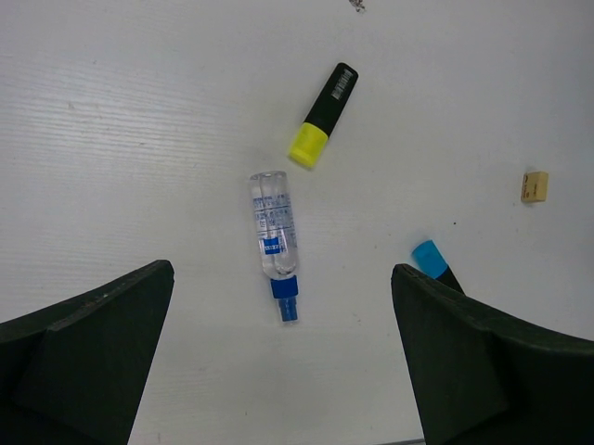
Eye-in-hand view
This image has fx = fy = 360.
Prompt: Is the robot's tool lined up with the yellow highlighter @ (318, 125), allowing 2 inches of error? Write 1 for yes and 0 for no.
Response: 0

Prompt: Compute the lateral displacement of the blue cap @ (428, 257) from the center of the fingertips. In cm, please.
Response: right by 13.8

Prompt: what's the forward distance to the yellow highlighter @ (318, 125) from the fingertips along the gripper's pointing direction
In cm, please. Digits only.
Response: 19.6

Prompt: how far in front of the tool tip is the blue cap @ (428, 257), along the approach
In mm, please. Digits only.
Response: 123

